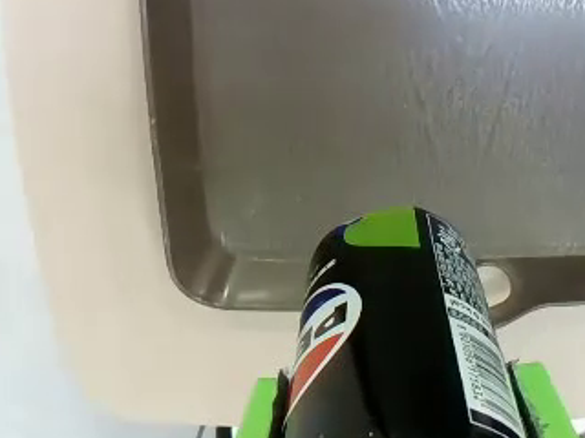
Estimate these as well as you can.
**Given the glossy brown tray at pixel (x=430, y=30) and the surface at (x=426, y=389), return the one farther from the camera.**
glossy brown tray at pixel (x=430, y=30)

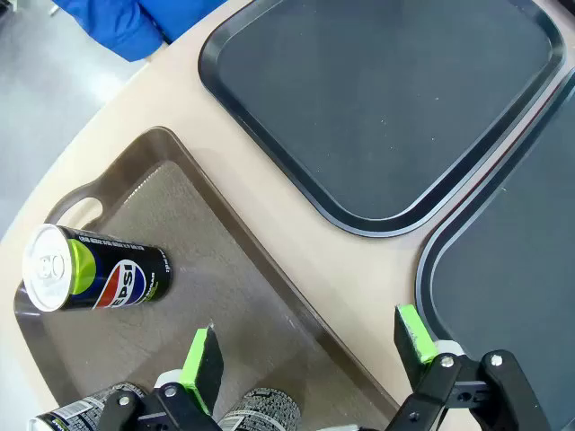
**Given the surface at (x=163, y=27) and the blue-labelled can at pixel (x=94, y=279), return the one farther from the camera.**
surface at (x=163, y=27)

